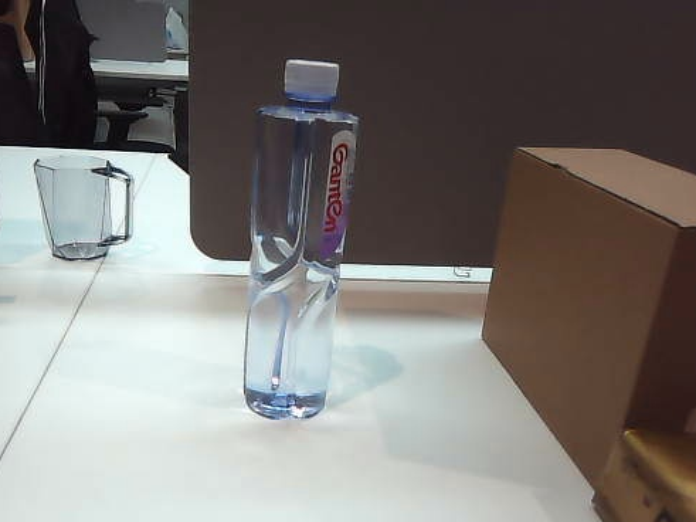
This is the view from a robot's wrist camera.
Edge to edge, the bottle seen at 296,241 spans 61 mm.
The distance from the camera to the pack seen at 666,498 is 324 mm.
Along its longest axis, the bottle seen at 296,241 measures 235 mm.
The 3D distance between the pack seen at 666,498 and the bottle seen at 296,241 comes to 245 mm.
